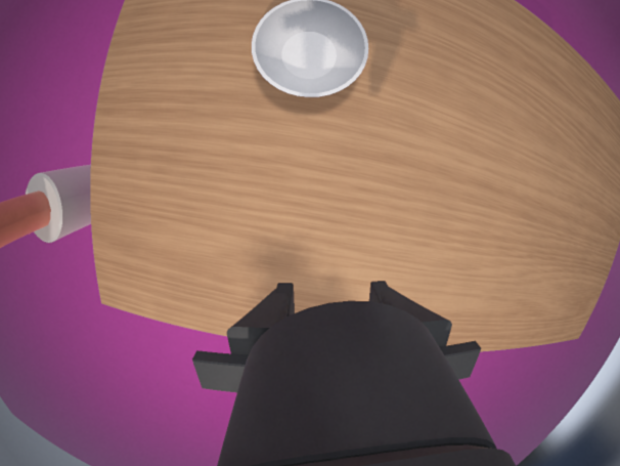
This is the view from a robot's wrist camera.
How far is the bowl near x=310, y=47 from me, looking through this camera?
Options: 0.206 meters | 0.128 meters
0.206 meters
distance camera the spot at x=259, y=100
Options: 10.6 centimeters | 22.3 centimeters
22.3 centimeters
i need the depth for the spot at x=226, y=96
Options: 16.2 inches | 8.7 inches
8.7 inches
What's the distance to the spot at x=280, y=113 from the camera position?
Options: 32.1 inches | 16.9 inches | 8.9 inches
8.9 inches
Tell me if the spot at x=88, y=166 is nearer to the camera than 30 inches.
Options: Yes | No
Yes
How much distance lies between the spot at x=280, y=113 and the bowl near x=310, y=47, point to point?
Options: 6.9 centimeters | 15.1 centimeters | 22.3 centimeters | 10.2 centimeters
6.9 centimeters
